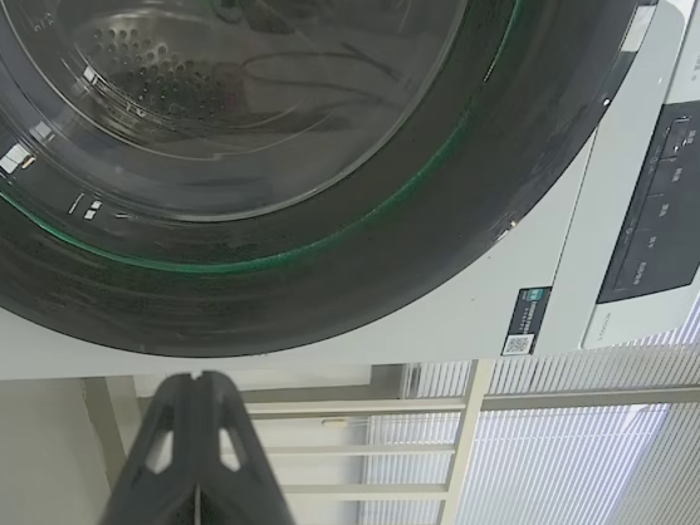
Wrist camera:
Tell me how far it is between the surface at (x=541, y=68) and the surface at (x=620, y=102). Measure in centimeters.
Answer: 9.1 cm
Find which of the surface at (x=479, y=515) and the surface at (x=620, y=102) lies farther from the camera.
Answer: the surface at (x=479, y=515)
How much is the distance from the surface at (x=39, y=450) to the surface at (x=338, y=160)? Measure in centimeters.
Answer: 114.1 cm
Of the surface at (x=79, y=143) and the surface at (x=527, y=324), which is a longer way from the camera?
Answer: the surface at (x=527, y=324)
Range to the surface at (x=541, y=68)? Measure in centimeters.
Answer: 37.3 cm
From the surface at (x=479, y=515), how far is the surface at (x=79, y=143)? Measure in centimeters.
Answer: 200.3 cm
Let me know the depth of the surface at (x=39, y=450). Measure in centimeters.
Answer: 121.4 cm
